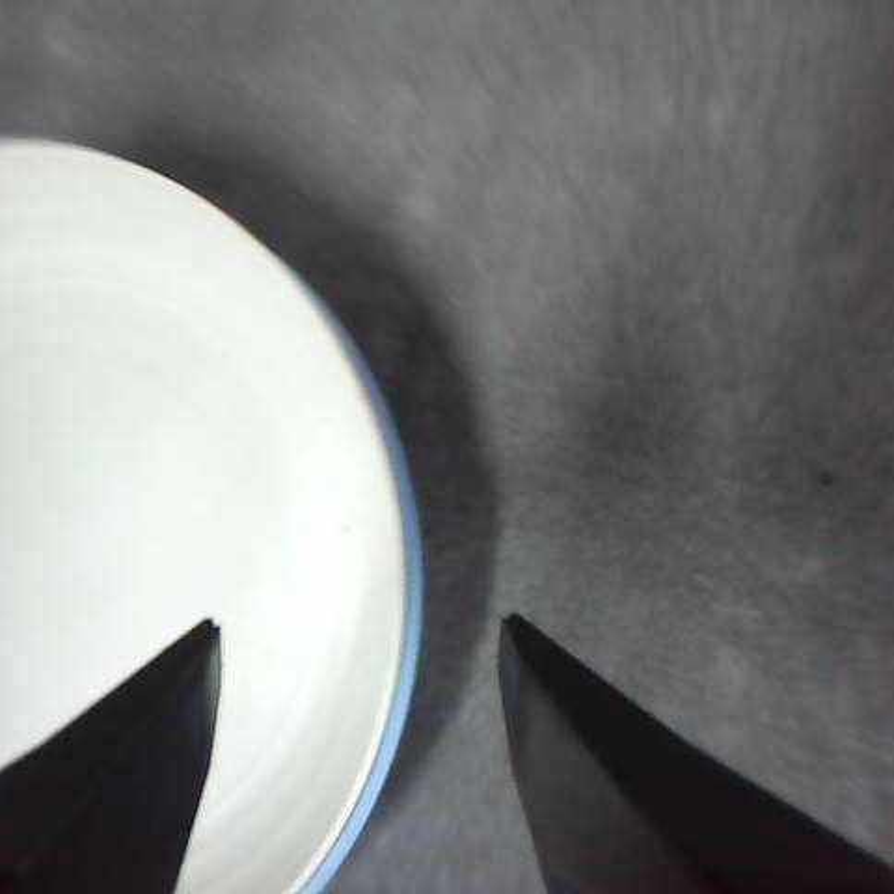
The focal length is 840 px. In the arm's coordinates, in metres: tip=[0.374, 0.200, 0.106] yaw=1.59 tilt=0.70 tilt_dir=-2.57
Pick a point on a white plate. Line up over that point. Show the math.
White plate: pixel (64, 505)
Going straight down, the gripper lands at: (493, 639)
Gap right in the picture ~ -0.113 m
Gap up in the picture ~ 0.033 m
Picture right, in the arm's axes = (cos(yaw), sin(yaw)) = (cos(1.59), sin(1.59)) = (-0.019, 1.000)
Picture up, in the arm's axes = (-sin(yaw), cos(yaw)) = (-1.000, -0.019)
Move = gap right * picture right + gap up * picture up = -0.113 * (-0.019, 1.000) + 0.033 * (-1.000, -0.019) = (-0.031, -0.114) m
Goal = tip + move = (0.374, 0.200) + (-0.031, -0.114) = (0.343, 0.086) m
Distance to move = sqrt((-0.031)**2 + (-0.114)**2) = 0.118 m
Lined up before moving (within 0.02 m)? 0.118 >= 0.02, so no
